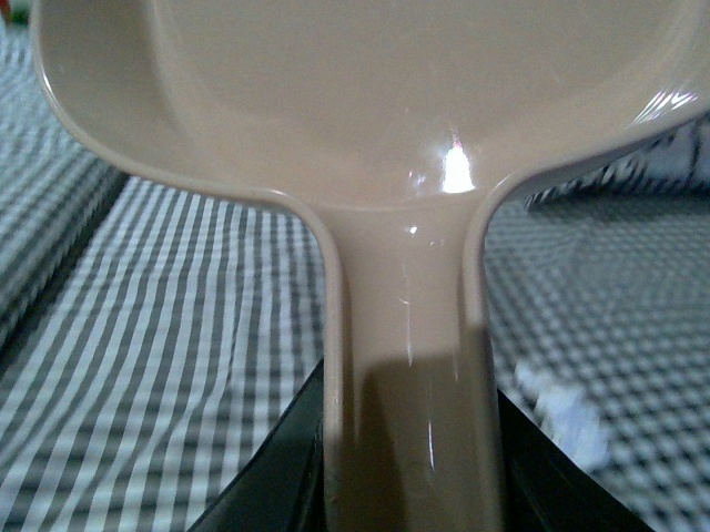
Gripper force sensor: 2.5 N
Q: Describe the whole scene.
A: A glossy beige object with a wide top and a narrow handle-like part fills much of the view, with dark gripper fingers on either side of it. Behind it is grey and white checked fabric, with a small blurry pale item on the right.
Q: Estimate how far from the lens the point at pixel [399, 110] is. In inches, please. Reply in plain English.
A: Maybe 6.0 in.
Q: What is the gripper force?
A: 2.5 N
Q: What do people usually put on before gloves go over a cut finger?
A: A bandage or plaster
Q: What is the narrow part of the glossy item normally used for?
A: It looks like a handle, which is used for holding the item.
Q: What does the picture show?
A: It shows a shiny beige object with a narrow handle-like part between dark gripper fingers, in front of grey and white checked fabric.
